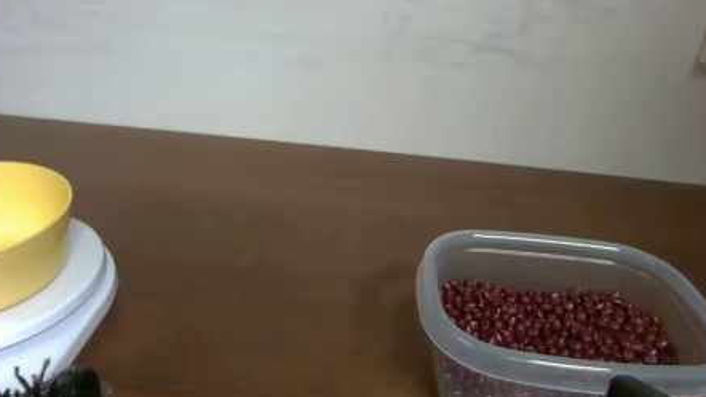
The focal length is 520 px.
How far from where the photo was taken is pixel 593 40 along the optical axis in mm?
551

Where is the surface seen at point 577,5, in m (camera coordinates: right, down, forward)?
(0.232, -0.200, 0.535)

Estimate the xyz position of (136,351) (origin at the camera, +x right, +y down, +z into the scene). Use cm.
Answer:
(-13.5, 9.6, 32.2)

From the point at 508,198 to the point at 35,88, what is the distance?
0.57 metres

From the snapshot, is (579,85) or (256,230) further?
(579,85)

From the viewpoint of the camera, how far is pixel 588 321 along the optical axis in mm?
307

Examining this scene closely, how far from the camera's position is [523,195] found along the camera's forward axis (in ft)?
1.82

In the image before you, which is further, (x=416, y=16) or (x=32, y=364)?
(x=416, y=16)

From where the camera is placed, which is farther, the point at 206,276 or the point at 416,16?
the point at 416,16

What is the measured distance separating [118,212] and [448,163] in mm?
358

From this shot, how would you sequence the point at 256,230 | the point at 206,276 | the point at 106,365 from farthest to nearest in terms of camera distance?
the point at 256,230, the point at 206,276, the point at 106,365

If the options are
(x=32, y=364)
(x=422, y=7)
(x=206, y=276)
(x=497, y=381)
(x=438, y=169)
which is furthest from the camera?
(x=438, y=169)

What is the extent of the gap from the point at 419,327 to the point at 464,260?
6.3cm

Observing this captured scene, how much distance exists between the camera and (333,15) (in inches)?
22.01

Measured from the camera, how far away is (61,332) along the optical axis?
0.982 ft

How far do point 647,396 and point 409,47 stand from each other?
528mm

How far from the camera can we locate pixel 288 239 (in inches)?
17.51

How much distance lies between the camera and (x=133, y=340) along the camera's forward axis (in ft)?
1.08

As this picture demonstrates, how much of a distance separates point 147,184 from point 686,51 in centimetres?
57.6

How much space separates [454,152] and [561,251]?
307mm

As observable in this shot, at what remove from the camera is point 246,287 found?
1.259 ft

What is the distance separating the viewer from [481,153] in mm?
623

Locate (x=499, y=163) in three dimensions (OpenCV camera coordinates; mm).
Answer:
(176, -42, 623)
